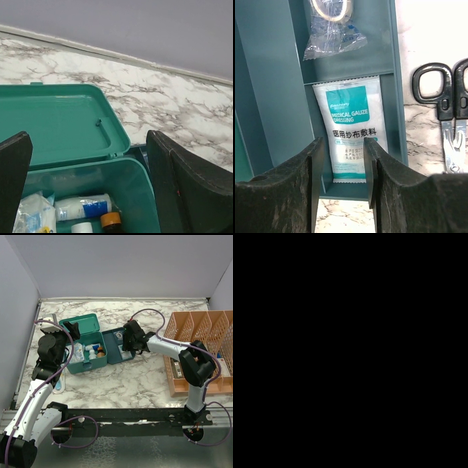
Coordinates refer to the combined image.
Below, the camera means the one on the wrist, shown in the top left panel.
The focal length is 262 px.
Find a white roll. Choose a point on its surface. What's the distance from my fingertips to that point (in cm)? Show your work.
Where the fingertips would meet: pixel (88, 136), depth: about 14.9 cm
White roll: pixel (82, 207), depth: about 37.6 cm
Ahead = object depth - fingertip depth = 37.6 - 14.9 = 22.7 cm
Right of the fingertips: about -2.0 cm
Down from the fingertips: about 13.1 cm
Total distance = sqrt(ahead^2 + right^2 + down^2) = sqrt(22.7^2 + (-2.0)^2 + 13.1^2) = 26.3 cm
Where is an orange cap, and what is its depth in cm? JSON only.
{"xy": [110, 219], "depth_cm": 37.4}
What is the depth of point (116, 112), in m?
0.55
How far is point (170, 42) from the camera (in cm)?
66.6
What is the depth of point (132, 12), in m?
0.60
